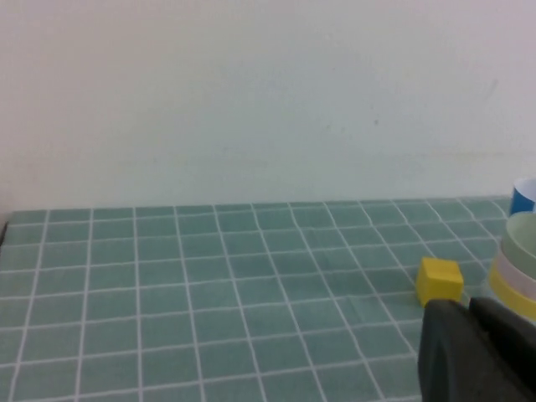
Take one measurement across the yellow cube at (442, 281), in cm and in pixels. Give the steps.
True size ≈ 5.0 cm
Edges: (415, 281), (463, 281)
Apparent size = 463 - 415 = 48 px
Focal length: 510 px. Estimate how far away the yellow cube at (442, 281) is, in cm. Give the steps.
Distance from the camera = focal length * true size / apparent size = 510 * 5.0 / 48 = 53.1 cm
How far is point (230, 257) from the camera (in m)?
0.57
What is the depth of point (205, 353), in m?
0.45
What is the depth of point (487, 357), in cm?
8.7
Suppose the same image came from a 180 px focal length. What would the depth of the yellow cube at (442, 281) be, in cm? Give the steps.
Distance from the camera = focal length * true size / apparent size = 180 * 5.0 / 48 = 18.8 cm
